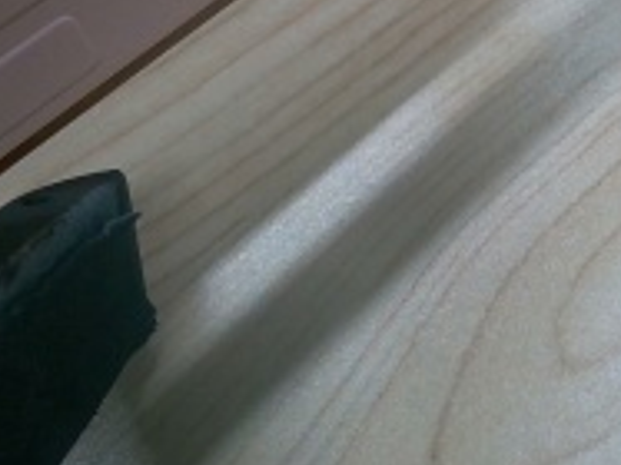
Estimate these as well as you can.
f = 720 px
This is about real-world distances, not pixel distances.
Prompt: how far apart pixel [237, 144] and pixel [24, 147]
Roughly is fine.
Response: Best guess: 3 cm.

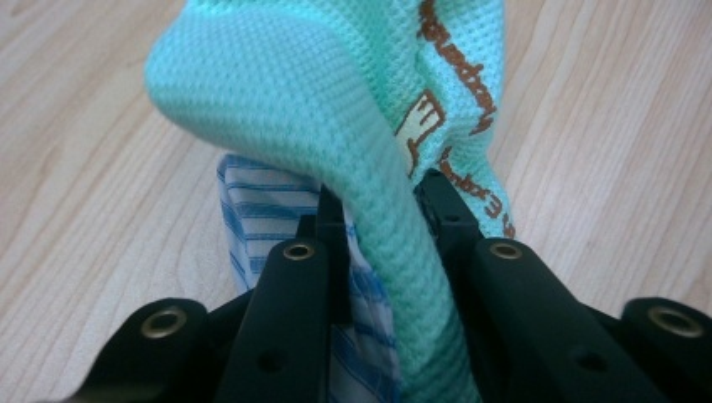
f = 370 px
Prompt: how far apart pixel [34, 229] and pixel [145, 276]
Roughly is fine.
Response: Best guess: 5 cm.

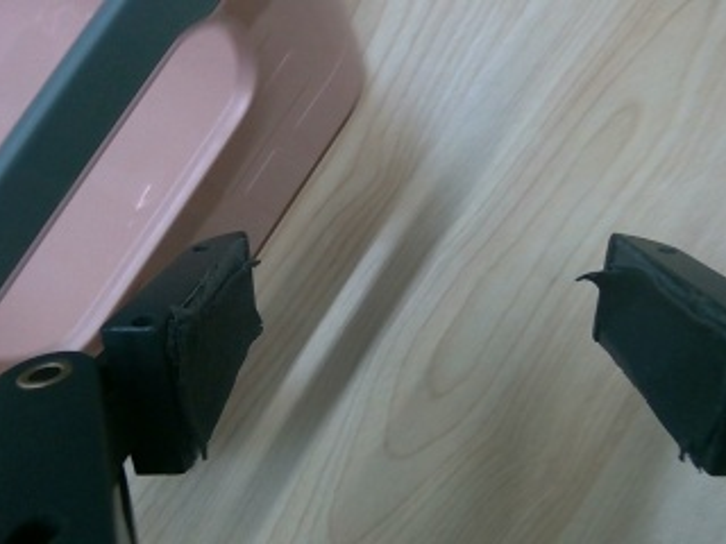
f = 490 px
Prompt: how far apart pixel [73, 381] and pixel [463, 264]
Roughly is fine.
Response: Best guess: 11 cm.

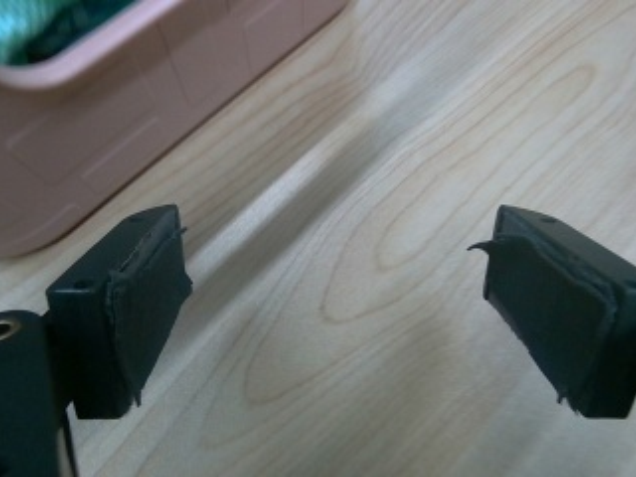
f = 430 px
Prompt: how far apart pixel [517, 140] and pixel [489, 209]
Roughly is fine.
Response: Best guess: 3 cm.

